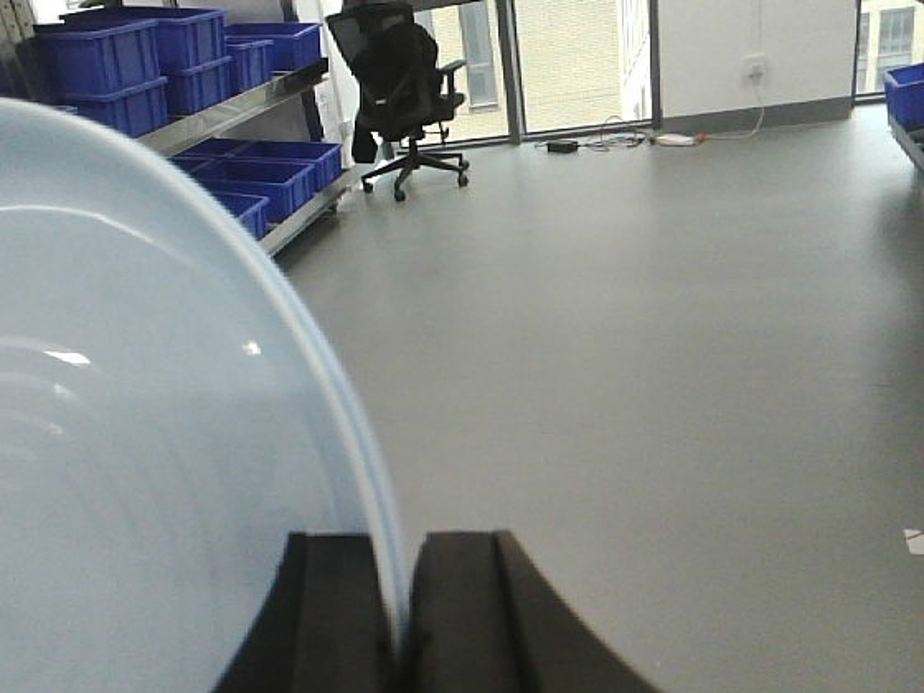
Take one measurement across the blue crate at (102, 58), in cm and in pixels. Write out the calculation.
Actual size ≈ 35.2 cm
Endpoints: (42, 62), (157, 56)
Apparent size = √((157 - 42)² + (62 - 56)²) = 115 px
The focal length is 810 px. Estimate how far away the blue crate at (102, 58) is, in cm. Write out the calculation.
Distance = focal length · actual size / apparent size = 810 · 35.2 / 115 = 247.9 cm
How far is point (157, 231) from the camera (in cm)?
14.7
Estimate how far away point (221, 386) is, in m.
0.156
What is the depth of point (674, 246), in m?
2.903
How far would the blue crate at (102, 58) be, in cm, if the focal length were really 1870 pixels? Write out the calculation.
Distance = focal length · actual size / apparent size = 1870 · 35.2 / 115 = 572.4 cm
